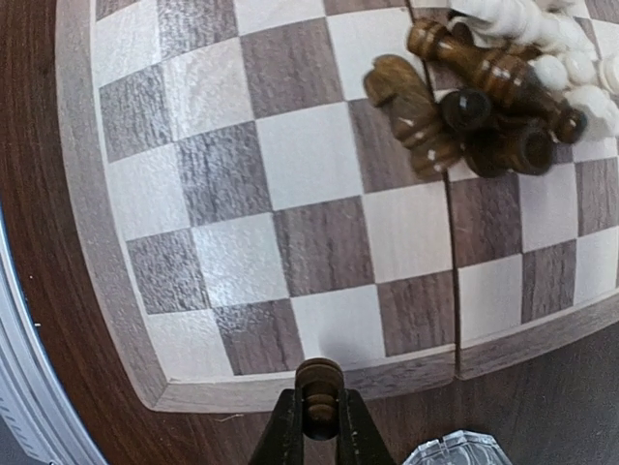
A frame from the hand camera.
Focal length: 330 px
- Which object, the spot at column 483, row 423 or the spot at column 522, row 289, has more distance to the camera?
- the spot at column 483, row 423
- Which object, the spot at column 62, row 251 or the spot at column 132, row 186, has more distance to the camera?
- the spot at column 62, row 251
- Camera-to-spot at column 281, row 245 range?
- 0.109 m
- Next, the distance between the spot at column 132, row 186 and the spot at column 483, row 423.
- 0.215 m
